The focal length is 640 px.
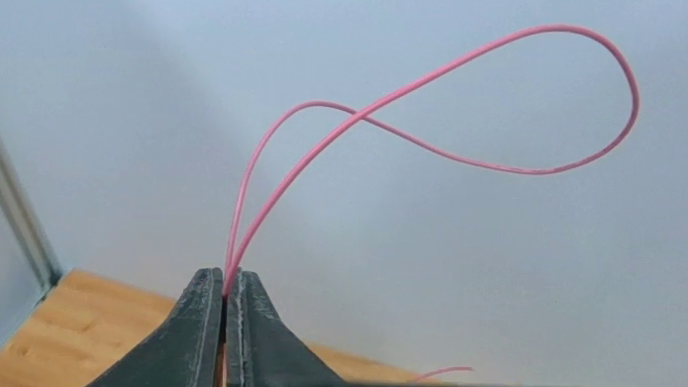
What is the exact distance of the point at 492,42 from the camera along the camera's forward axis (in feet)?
1.583

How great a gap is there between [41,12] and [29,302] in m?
0.487

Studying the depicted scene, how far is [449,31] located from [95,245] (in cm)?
57.7

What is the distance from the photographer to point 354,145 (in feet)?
1.899

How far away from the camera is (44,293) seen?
2.995 ft

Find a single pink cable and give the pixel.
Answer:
[358, 116]

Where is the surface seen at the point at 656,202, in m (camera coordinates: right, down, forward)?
(0.225, 0.007, 0.518)

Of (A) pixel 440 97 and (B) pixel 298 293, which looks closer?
(A) pixel 440 97

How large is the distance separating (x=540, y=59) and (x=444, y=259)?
0.217 metres

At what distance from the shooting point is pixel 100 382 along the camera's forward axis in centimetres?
7.9

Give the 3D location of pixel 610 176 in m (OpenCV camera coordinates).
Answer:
(0.193, -0.012, 0.517)

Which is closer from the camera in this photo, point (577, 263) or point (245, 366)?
point (245, 366)

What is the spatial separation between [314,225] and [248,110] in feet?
0.460

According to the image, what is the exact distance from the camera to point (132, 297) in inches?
33.70

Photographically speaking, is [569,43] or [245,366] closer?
[245,366]

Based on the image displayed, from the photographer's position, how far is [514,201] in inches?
22.06

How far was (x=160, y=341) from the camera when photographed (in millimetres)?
95

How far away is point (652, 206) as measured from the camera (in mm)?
521
